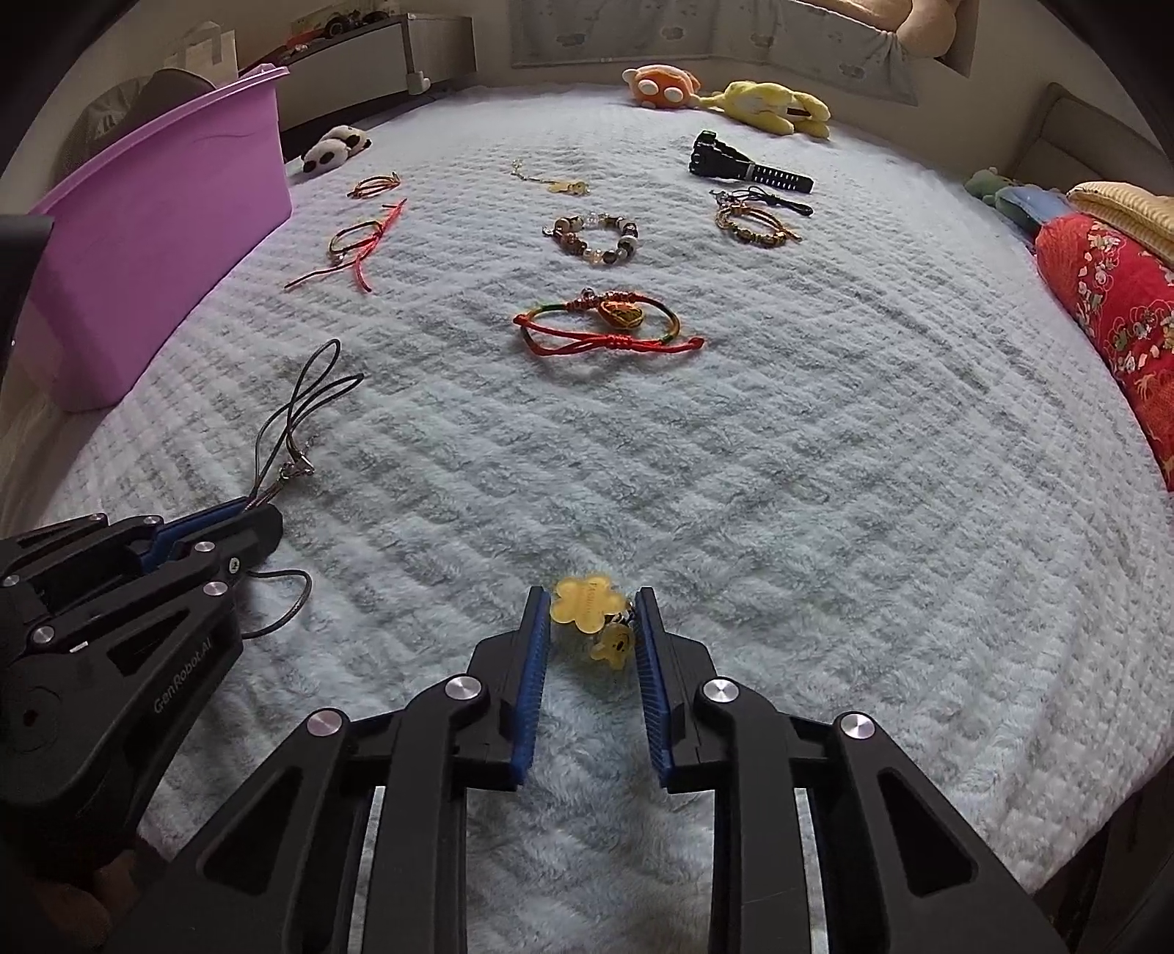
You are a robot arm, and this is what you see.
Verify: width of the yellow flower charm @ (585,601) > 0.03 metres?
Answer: No.
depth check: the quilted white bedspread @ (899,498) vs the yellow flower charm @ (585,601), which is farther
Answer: The quilted white bedspread.
